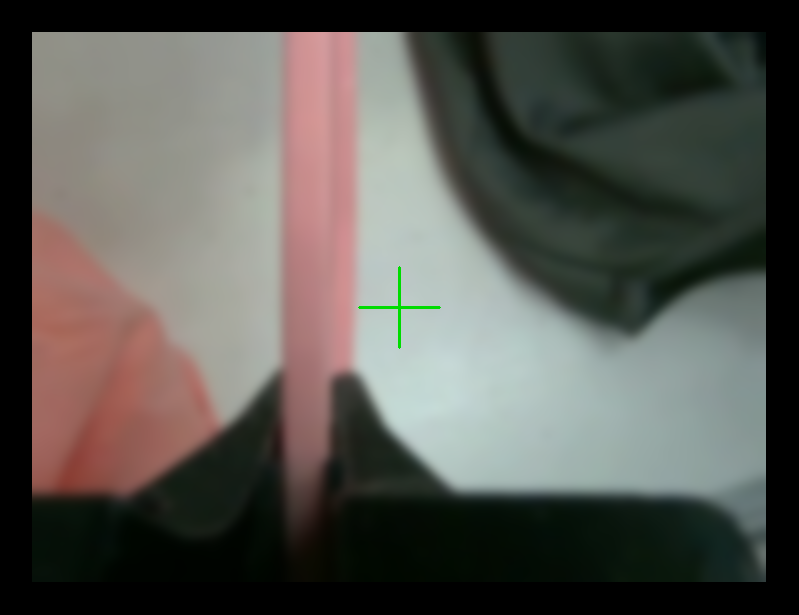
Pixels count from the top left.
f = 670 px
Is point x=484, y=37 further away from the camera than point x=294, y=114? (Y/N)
Y
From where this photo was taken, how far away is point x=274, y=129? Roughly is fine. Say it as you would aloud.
Thirty-five centimetres
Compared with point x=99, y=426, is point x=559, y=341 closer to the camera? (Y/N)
N
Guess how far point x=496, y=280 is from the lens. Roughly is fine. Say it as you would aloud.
Thirty-nine centimetres
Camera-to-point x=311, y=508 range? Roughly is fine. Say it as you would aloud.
Nine centimetres
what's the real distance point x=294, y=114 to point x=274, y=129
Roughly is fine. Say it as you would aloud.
Twenty-six centimetres
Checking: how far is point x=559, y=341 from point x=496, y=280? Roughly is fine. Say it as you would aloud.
Five centimetres
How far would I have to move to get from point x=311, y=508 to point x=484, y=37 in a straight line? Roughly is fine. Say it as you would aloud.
Thirty-one centimetres
